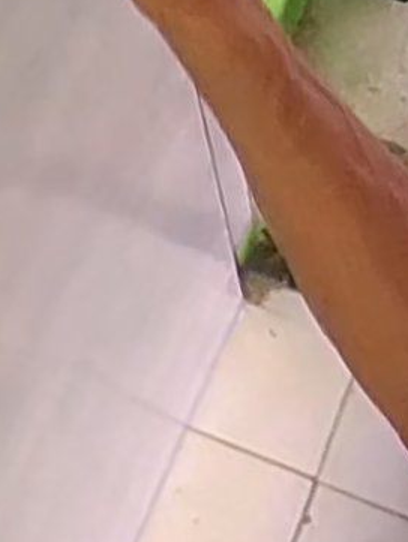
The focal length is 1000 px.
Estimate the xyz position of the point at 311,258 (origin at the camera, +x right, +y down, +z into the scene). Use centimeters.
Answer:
(4.2, -0.5, 39.5)

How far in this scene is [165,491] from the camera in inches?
58.35

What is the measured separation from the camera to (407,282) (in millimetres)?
393

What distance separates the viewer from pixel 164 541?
1.472 m

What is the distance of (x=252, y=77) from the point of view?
365 mm

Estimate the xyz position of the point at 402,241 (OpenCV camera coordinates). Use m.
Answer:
(0.077, -0.012, 0.394)

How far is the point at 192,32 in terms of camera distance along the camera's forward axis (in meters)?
0.360

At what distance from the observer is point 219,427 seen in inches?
58.31

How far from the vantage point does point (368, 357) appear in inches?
16.02

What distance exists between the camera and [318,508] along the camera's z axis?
146.7cm

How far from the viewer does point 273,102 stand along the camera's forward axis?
0.369 metres
